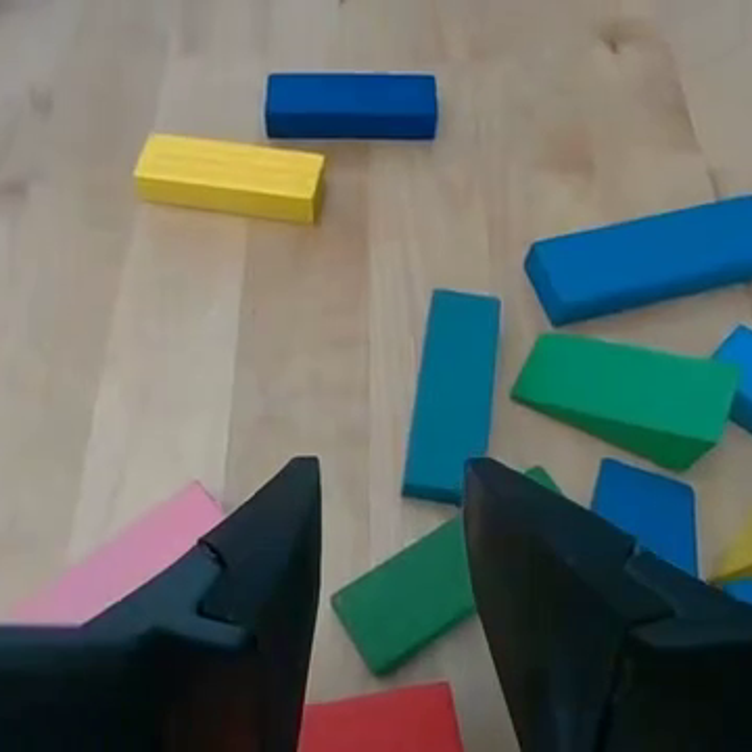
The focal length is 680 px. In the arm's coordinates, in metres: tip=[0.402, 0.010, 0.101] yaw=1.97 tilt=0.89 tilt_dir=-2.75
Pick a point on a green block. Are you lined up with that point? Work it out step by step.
Green block: pixel (648, 397)
Where the gripper would land, going straight down: (364, 620)
Offset right in the picture ≈ 0.090 m
Offset up in the picture ≈ 0.064 m
Picture right, in the arm's axes = (cos(yaw), sin(yaw)) = (cos(1.97), sin(1.97)) = (-0.389, 0.921)
Picture up, in the arm's axes = (-sin(yaw), cos(yaw)) = (-0.921, -0.389)
Move = offset right × picture right + offset up × picture up = 0.090 × (-0.389, 0.921) + 0.064 × (-0.921, -0.389) = (-0.094, 0.058) m
Target = tip + move = (0.402, 0.010) + (-0.094, 0.058) = (0.308, 0.068) m
Distance to move = √((-0.094)² + 0.058²) = 0.110 m
Lined up (within 0.02 m)? 0.110 ≥ 0.02, so no
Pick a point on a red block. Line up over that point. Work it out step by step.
Red block: pixel (402, 719)
Where the gripper would land, going straight down: (364, 620)
Offset right in the picture ≈ 0.008 m
Offset up in the picture ≈ -0.026 m
Picture right, in the arm's axes = (cos(yaw), sin(yaw)) = (cos(1.97), sin(1.97)) = (-0.389, 0.921)
Picture up, in the arm's axes = (-sin(yaw), cos(yaw)) = (-0.921, -0.389)
Move = offset right × picture right + offset up × picture up = 0.008 × (-0.389, 0.921) + (-0.026) × (-0.921, -0.389) = (0.021, 0.017) m
Target = tip + move = (0.402, 0.010) + (0.021, 0.017) = (0.423, 0.027) m
Distance to move = √(0.021² + 0.017²) = 0.027 m
Lined up before moving (within 0.02 m)? 0.027 ≥ 0.02, so no
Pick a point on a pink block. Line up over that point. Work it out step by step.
Pink block: pixel (161, 535)
Where the gripper would land, going straight down: (364, 620)
Offset right in the picture ≈ -0.058 m
Offset up in the picture ≈ 0.024 m
Picture right, in the arm's axes = (cos(yaw), sin(yaw)) = (cos(1.97), sin(1.97)) = (-0.389, 0.921)
Picture up, in the arm's axes = (-sin(yaw), cos(yaw)) = (-0.921, -0.389)
Move = offset right × picture right + offset up × picture up = -0.058 × (-0.389, 0.921) + 0.024 × (-0.921, -0.389) = (0.000, -0.063) m
Target = tip + move = (0.402, 0.010) + (0.000, -0.063) = (0.402, -0.053) m
Distance to move = √(0.000² + (-0.063)²) = 0.063 m
Lined up before moving (within 0.02 m)? 0.063 ≥ 0.02, so no
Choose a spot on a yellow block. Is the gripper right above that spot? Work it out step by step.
Yellow block: pixel (222, 176)
Where the gripper would land, going straight down: (364, 620)
Offset right in the picture ≈ -0.051 m
Offset up in the picture ≈ 0.163 m
Picture right, in the arm's axes = (cos(yaw), sin(yaw)) = (cos(1.97), sin(1.97)) = (-0.389, 0.921)
Picture up, in the arm's axes = (-sin(yaw), cos(yaw)) = (-0.921, -0.389)
Move = offset right × picture right + offset up × picture up = -0.051 × (-0.389, 0.921) + 0.163 × (-0.921, -0.389) = (-0.130, -0.110) m
Target = tip + move = (0.402, 0.010) + (-0.130, -0.110) = (0.272, -0.100) m
Distance to move = √((-0.130)² + (-0.110)²) = 0.170 m
Lined up (within 0.02 m)? 0.170 ≥ 0.02, so no
